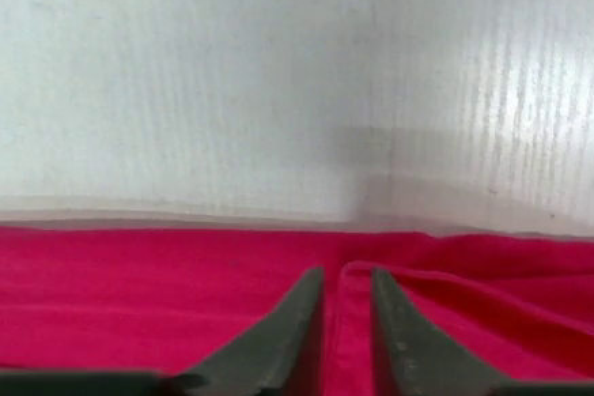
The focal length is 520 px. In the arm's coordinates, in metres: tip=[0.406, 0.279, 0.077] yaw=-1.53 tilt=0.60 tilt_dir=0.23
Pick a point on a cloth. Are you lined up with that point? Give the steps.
Cloth: at (4, 297)
Going straight down, the gripper lands at: (364, 208)
Gap right in the image: about -0.164 m
Gap up in the image: about -0.044 m
Image right, in the arm's axes = (cos(yaw), sin(yaw)) = (cos(-1.53), sin(-1.53)) = (0.041, -0.999)
Image up, in the arm's axes = (-sin(yaw), cos(yaw)) = (0.999, 0.041)
Move = gap right * image right + gap up * image up = -0.164 * (0.041, -0.999) + (-0.044) * (0.999, 0.041) = (-0.051, 0.162) m
New position = tip + move = (0.406, 0.279) + (-0.051, 0.162) = (0.355, 0.441) m
Length of the move = sqrt((-0.051)^2 + 0.162^2) = 0.170 m
Lined up (within 0.02 m)? 0.170 >= 0.02, so no
